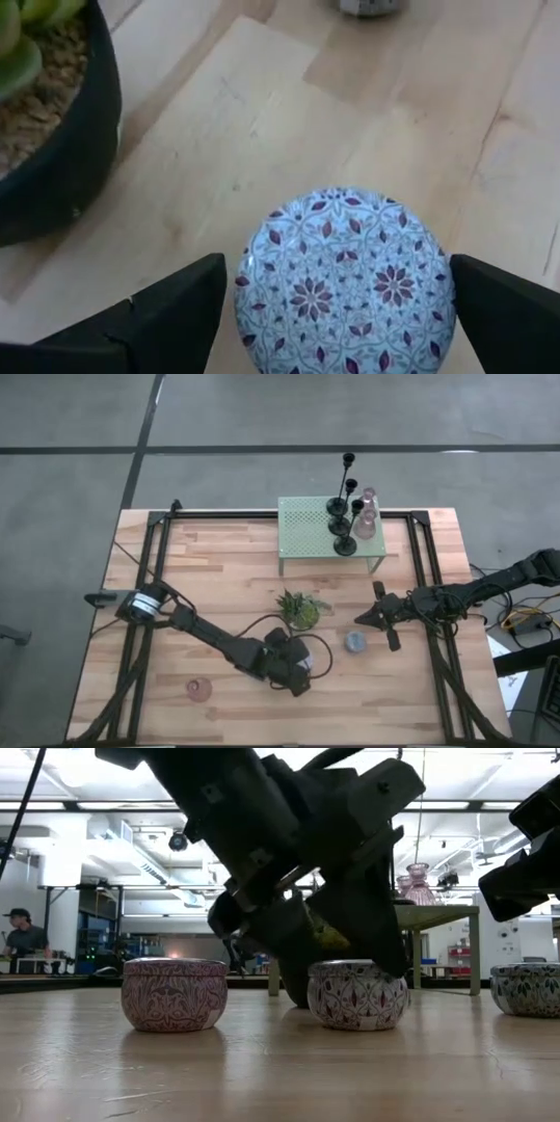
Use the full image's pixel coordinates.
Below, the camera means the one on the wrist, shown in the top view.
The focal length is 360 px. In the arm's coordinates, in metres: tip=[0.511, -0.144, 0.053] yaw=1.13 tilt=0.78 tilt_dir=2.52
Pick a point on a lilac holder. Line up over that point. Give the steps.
Lilac holder: at (345, 294)
Going straight down, the gripper lands at: (339, 268)
Gap right in the image ≈ 0.000 m
Gap up in the image ≈ -0.009 m
Image right, in the arm's axes = (cos(yaw), sin(yaw)) = (cos(1.13), sin(1.13)) = (0.427, 0.904)
Image up, in the arm's axes = (-sin(yaw), cos(yaw)) = (-0.904, 0.427)
Move = gap right * image right + gap up * image up = 0.000 * (0.427, 0.904) + (-0.009) * (-0.904, 0.427) = (0.008, -0.004) m
Target = tip + move = (0.511, -0.144) + (0.008, -0.004) = (0.519, -0.148) m
Distance to move = sqrt(0.008^2 + (-0.004)^2) = 0.009 m
Lined up before the move (within 0.02 m)? 0.009 < 0.02, so yes
